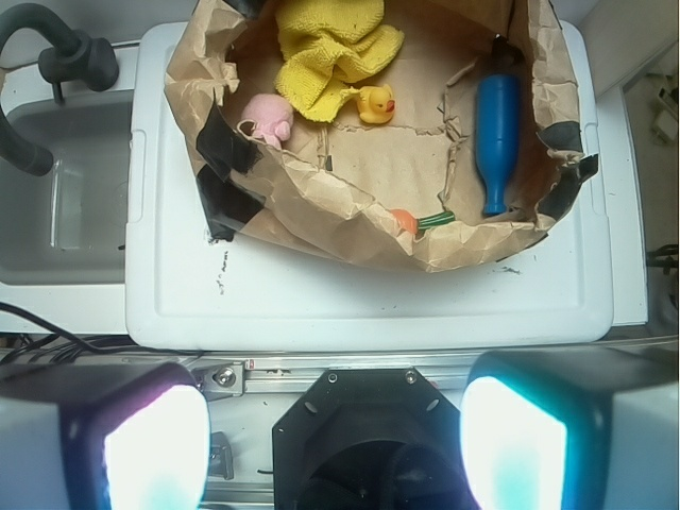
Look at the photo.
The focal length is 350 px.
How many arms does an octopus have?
An octopus has eight arms.
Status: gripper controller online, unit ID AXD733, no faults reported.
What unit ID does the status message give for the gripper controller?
The gripper controller's unit ID is AXD733.
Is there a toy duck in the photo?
Yes, there is
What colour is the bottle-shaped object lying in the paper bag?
Blue
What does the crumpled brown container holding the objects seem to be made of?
Brown paper
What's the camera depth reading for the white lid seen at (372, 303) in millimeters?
About 284 mm from the camera.
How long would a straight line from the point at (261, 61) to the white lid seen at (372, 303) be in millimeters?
About 227 mm apart.
